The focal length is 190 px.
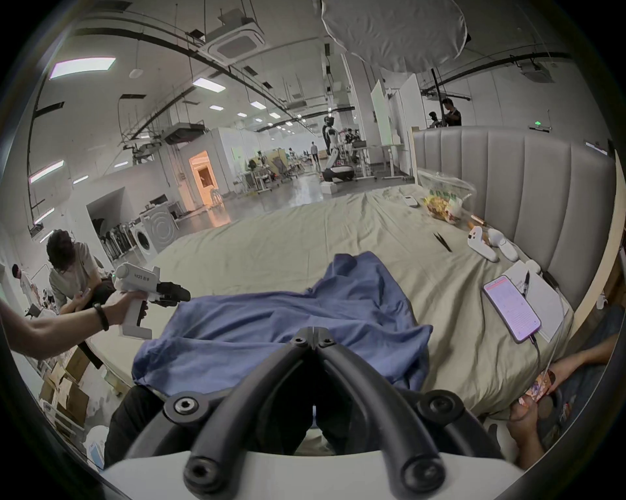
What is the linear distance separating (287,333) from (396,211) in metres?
0.656

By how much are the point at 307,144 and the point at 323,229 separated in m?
7.179

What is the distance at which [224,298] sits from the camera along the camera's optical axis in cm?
45.9

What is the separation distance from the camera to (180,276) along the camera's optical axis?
2.197 feet

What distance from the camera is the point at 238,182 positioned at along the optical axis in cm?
661.8

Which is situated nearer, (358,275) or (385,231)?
(358,275)

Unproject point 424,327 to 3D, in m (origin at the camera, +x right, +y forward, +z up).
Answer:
(0.178, 0.246, -0.124)

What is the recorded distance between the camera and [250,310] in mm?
408

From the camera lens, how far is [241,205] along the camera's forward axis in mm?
4755

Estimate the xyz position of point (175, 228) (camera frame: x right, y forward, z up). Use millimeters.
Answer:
(-2270, 2504, 368)

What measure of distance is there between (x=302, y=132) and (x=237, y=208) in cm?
450.2

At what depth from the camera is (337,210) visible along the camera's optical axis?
2.957 feet

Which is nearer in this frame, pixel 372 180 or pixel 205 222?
pixel 372 180

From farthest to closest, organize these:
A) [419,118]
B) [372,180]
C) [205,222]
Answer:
1. [205,222]
2. [372,180]
3. [419,118]

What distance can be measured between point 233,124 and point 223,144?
1.164 m

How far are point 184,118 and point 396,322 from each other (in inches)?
348.26

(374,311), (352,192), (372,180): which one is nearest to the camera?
(374,311)

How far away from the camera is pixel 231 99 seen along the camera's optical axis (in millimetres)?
5351

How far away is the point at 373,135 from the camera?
4749 millimetres

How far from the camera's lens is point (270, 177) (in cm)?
623.2

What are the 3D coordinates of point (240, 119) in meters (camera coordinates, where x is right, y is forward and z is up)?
(-3.004, 5.988, 5.373)

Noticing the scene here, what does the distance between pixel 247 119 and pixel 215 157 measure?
2.053m

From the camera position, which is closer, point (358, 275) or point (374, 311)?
point (374, 311)
